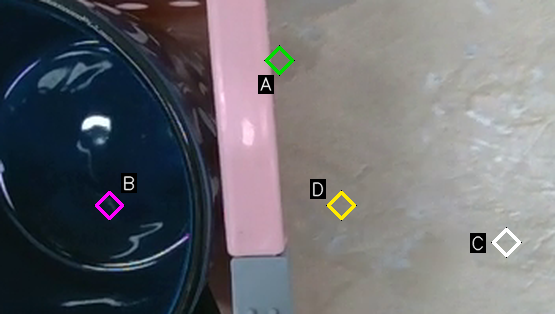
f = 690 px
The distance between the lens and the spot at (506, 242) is 20.5 cm.
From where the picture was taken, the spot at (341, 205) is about 21.0 cm away.
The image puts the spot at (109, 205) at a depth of 19.8 cm.
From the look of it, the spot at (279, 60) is 20.8 cm from the camera.
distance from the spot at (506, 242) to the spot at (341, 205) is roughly 5.1 cm
